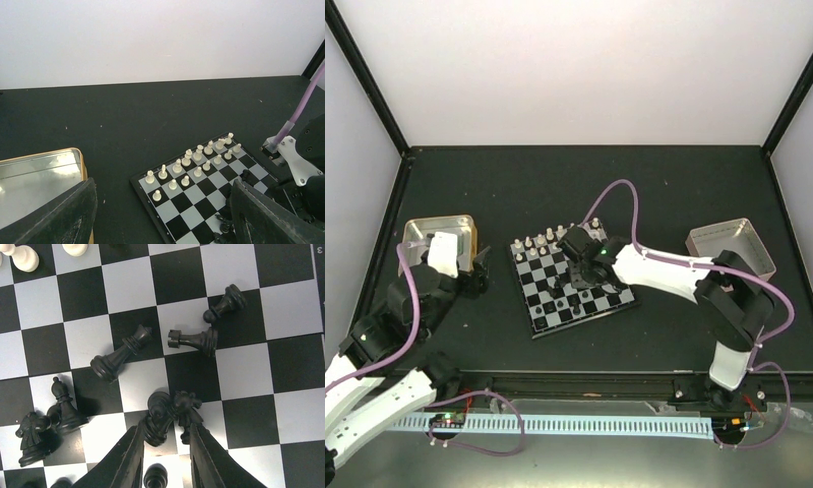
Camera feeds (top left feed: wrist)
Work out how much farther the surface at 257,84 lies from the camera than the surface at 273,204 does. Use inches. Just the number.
26.4
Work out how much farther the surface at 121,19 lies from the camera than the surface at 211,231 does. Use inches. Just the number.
8.7
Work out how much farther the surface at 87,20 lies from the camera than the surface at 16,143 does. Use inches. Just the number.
3.3
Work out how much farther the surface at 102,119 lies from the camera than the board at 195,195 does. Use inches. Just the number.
6.1
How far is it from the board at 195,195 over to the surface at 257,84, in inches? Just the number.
21.3
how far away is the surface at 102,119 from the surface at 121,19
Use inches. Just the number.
11.2
